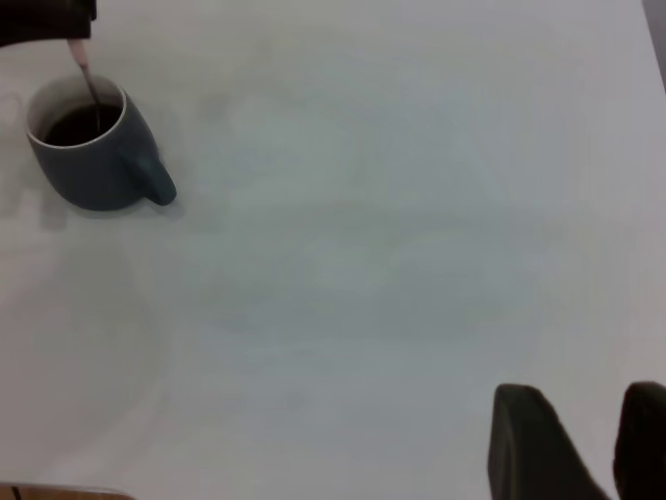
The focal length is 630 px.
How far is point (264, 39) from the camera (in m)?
0.671
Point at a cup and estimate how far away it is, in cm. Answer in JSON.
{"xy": [111, 171], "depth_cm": 52.1}
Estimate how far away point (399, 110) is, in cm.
62.5
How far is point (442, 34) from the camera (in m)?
0.678
